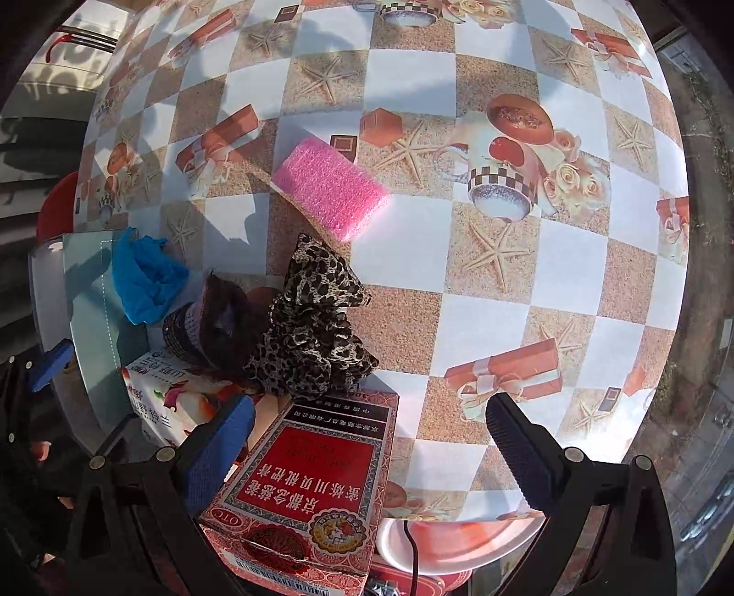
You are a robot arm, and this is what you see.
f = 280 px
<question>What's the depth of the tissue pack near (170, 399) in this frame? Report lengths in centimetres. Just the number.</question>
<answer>18.0</answer>
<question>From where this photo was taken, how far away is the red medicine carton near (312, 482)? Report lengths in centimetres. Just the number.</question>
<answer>12.1</answer>
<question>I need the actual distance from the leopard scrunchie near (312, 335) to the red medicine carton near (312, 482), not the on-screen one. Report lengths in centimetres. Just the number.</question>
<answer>8.8</answer>
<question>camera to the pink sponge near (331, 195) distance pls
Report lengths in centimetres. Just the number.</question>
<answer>16.5</answer>
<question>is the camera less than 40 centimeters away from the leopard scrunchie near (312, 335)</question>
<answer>Yes.</answer>
